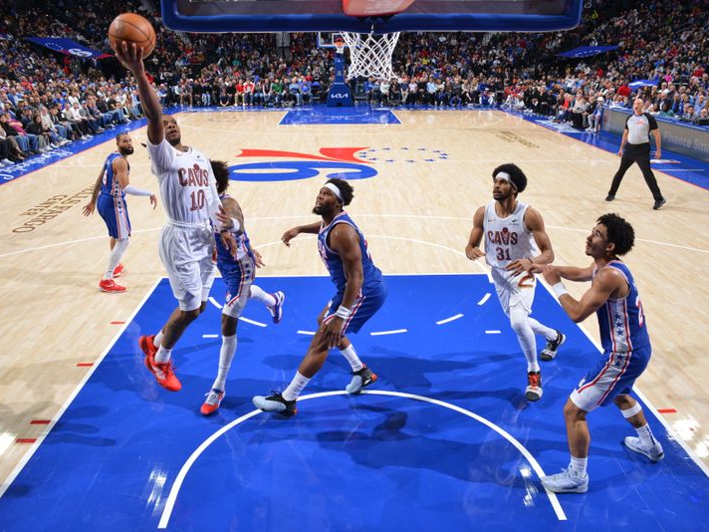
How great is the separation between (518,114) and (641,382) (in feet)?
70.7

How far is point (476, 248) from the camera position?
15.8 feet

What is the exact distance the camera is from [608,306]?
11.3 feet

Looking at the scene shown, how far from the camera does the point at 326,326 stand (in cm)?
416

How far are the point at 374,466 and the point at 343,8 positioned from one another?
3.30 meters

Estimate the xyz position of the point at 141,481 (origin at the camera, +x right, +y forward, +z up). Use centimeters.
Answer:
(-127, 377, -128)

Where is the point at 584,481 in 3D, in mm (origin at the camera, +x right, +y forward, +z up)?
(1306, 3604, -1227)

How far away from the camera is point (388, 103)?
27.4m

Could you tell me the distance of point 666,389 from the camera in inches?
189

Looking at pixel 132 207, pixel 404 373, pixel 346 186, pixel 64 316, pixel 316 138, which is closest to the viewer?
pixel 346 186

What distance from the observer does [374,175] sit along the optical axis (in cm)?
1259

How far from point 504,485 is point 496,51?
31.8 metres

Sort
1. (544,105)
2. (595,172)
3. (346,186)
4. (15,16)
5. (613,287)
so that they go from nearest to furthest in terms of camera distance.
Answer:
(613,287) → (346,186) → (595,172) → (544,105) → (15,16)

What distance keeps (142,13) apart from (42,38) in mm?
6605

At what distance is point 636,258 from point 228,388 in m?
5.41

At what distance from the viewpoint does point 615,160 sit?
14.4 metres

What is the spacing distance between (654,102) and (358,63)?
871 centimetres

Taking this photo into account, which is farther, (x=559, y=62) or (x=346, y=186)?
(x=559, y=62)

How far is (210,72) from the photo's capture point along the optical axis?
2961 cm

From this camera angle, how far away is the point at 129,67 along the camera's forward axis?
11.4 ft

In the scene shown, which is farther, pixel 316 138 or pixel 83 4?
pixel 83 4

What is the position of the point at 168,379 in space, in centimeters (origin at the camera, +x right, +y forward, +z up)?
(-140, 478, -85)

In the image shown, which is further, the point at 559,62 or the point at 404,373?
the point at 559,62
